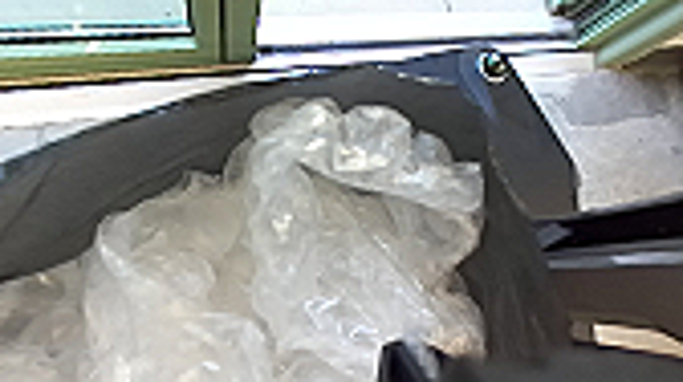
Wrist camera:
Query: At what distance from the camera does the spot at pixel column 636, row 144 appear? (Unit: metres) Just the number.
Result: 1.088
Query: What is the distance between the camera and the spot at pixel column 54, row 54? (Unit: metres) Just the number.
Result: 0.674
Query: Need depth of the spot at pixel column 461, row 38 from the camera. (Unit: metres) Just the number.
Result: 0.995
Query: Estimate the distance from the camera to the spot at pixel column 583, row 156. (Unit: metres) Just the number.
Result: 1.025
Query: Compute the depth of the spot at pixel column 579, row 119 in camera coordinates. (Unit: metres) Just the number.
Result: 1.058
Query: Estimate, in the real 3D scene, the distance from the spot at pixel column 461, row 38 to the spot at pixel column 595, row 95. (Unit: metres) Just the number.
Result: 0.465
